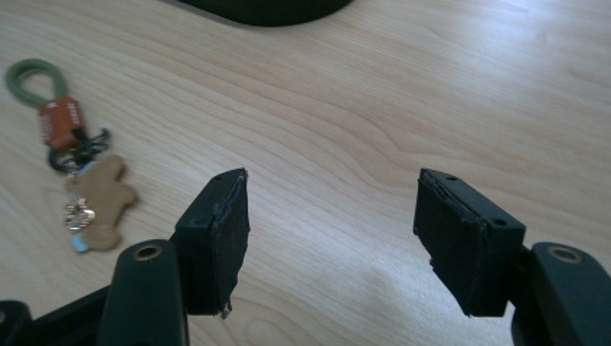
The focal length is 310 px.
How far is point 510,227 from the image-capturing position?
0.067 m

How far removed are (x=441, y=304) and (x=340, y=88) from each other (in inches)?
5.49

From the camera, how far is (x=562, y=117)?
0.614 ft

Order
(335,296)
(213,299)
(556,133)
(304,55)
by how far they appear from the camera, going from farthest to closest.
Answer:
(304,55) → (556,133) → (335,296) → (213,299)

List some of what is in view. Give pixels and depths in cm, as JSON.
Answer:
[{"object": "small tan figure-shaped charm", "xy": [101, 198], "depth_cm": 17.9}]

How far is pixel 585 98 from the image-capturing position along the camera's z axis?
19.2 cm

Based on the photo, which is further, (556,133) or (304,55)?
(304,55)

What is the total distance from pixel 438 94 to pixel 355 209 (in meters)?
0.098

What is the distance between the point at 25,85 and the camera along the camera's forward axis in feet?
0.764

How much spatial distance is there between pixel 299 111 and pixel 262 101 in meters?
0.026

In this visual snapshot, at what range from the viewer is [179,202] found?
0.577 feet

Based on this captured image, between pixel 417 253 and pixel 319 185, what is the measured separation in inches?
2.41

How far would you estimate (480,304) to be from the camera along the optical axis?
0.072 m

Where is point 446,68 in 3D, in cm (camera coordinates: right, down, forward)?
(9.6, -7.1, 21.2)

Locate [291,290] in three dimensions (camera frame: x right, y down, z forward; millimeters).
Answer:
(-6, 56, 149)

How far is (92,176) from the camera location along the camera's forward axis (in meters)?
0.184

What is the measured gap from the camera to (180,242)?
0.225ft

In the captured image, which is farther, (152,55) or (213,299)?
(152,55)
